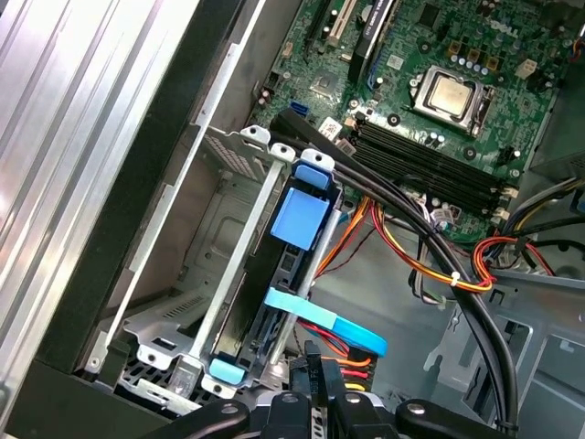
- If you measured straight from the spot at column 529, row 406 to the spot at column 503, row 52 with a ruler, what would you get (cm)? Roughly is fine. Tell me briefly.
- Somewhere around 30 cm.
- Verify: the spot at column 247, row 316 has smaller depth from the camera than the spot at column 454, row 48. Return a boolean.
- true
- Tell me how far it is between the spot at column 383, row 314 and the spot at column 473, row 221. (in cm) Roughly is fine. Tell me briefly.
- Somewhere around 12 cm.
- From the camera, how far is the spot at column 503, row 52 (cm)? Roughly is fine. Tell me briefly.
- Around 33 cm.
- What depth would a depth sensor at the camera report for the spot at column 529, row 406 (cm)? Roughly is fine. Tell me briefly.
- Approximately 26 cm.
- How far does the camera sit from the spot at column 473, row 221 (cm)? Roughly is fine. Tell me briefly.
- Around 32 cm.
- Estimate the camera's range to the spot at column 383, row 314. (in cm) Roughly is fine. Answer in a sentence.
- It's 33 cm away.
